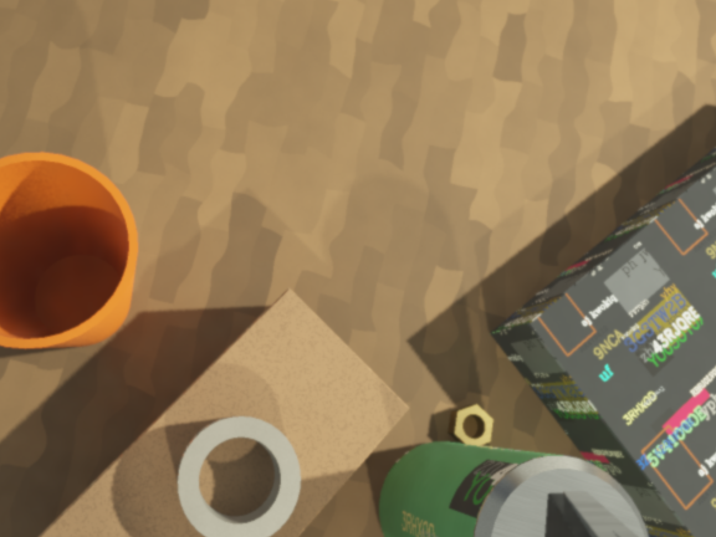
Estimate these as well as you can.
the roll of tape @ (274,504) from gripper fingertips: 0.174 m
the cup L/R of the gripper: left
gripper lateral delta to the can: right: 0.072 m
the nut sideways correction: right: 0.099 m
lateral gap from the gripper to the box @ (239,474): left: 0.019 m
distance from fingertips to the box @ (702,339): 0.323 m
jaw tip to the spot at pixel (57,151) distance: 0.297 m
